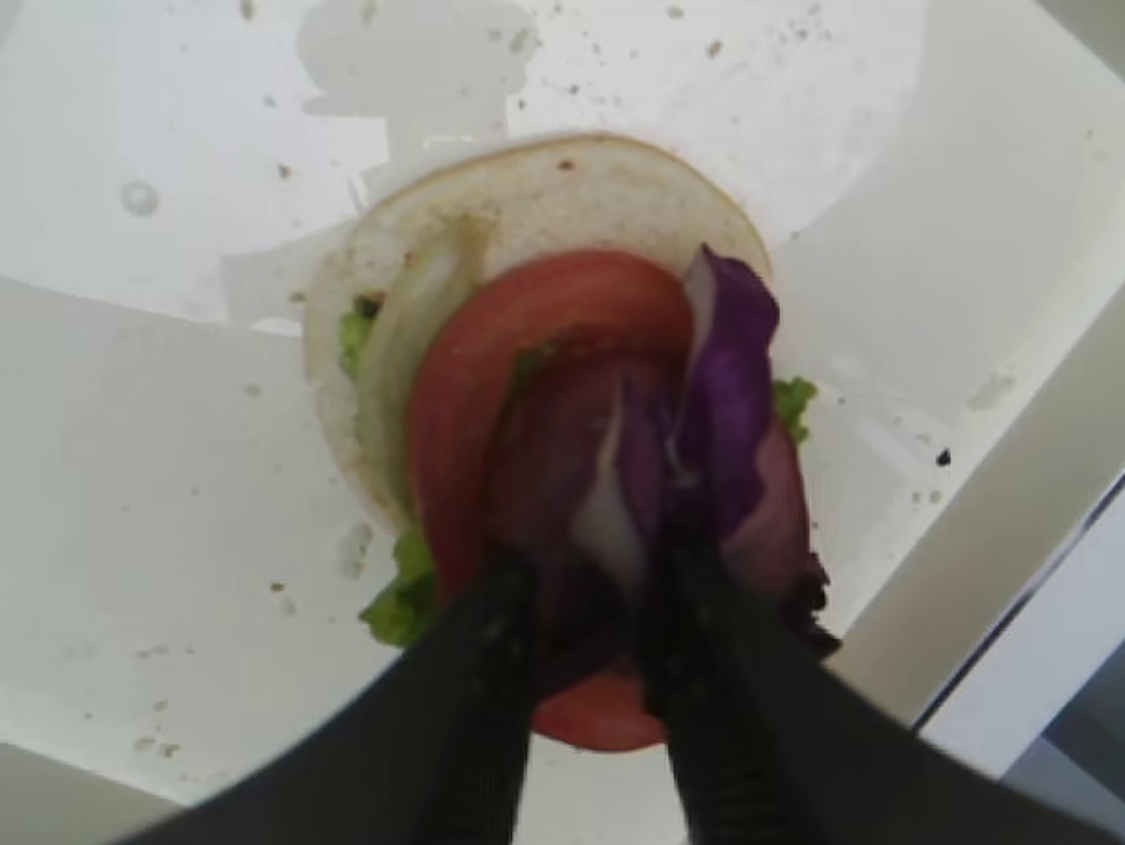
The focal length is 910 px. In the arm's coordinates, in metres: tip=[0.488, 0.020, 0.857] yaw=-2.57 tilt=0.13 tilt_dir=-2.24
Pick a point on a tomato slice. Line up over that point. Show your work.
Tomato slice: at (504, 372)
Going straight down, the gripper lands at: (604, 612)
Offset right in the picture ≈ -0.011 m
Offset up in the picture ≈ 0.023 m
Picture right, in the arm's axes = (cos(yaw), sin(yaw)) = (cos(-2.57), sin(-2.57)) = (-0.841, -0.541)
Picture up, in the arm's axes = (-sin(yaw), cos(yaw)) = (0.541, -0.841)
Move = offset right × picture right + offset up × picture up = -0.011 × (-0.841, -0.541) + 0.023 × (0.541, -0.841) = (0.022, -0.013) m
New position = tip + move = (0.488, 0.020) + (0.022, -0.013) = (0.510, 0.007) m
Distance to move = √(0.022² + (-0.013)²) = 0.026 m
Already lined up (within 0.02 m)? 0.026 ≥ 0.02, so no
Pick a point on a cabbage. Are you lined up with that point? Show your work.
Cabbage: at (715, 398)
Going straight down, the gripper lands at: (604, 612)
Offset right in the picture ≈ 0.017 m
Offset up in the picture ≈ 0.026 m
Picture right, in the arm's axes = (cos(yaw), sin(yaw)) = (cos(-2.57), sin(-2.57)) = (-0.841, -0.541)
Picture up, in the arm's axes = (-sin(yaw), cos(yaw)) = (0.541, -0.841)
Move = offset right × picture right + offset up × picture up = 0.017 × (-0.841, -0.541) + 0.026 × (0.541, -0.841) = (0.000, -0.031) m
New position = tip + move = (0.488, 0.020) + (0.000, -0.031) = (0.488, -0.011) m
Distance to move = √(0.000² + (-0.031)²) = 0.031 m
Lined up (within 0.02 m)? 0.031 ≥ 0.02, so no
